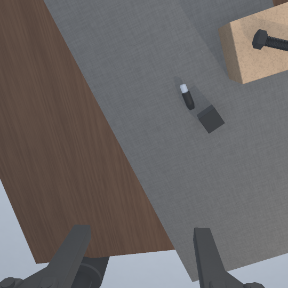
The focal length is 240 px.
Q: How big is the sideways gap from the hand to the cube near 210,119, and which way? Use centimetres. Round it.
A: right: 8
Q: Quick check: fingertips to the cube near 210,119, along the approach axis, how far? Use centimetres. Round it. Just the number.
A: 27
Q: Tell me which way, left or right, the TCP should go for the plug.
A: right
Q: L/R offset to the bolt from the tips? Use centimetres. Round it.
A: right: 14
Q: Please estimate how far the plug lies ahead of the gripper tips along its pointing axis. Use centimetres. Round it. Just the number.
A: 28
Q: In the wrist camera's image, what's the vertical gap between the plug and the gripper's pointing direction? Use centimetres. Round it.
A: up: 3
